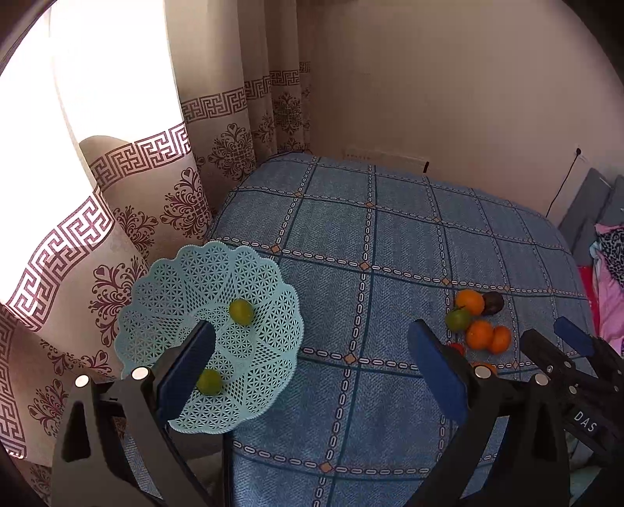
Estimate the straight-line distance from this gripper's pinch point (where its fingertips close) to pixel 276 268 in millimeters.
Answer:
134

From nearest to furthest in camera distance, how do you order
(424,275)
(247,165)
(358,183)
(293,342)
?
(293,342) → (424,275) → (358,183) → (247,165)

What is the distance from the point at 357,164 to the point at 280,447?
0.535 metres

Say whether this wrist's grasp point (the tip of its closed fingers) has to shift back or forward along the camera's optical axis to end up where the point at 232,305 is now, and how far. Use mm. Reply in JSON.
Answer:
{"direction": "forward", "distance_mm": 130}

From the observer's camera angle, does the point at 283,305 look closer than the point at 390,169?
Yes

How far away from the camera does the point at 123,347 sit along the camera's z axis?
194 mm

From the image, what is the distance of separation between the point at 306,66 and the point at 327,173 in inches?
25.66

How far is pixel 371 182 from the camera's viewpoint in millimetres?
455

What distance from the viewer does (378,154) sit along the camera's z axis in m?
1.035

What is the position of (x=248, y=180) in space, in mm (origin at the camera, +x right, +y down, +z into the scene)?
(-119, -149, 448)

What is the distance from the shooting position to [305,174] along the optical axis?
468mm

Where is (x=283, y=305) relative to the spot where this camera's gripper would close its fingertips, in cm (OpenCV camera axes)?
(-2.7, 1.9, 12.3)

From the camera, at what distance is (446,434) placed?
0.182 meters

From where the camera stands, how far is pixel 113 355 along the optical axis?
208 mm

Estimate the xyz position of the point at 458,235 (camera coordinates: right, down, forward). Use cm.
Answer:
(26.3, -3.5, 36.3)

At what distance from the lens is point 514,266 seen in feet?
1.041

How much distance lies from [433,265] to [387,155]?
877 mm

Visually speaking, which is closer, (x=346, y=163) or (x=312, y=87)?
(x=346, y=163)

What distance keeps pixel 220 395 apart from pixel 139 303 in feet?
0.481

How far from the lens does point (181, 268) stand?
0.275m

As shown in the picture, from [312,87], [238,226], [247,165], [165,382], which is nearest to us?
[165,382]

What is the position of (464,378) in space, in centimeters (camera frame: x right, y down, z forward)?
(5.3, 4.2, 6.1)

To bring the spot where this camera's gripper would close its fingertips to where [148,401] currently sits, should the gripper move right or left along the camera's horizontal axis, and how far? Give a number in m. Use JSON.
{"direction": "left", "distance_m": 0.051}

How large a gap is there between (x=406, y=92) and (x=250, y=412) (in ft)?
3.674

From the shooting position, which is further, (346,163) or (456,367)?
(346,163)

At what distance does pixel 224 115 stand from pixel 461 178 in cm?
112.7

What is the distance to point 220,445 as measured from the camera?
176 mm
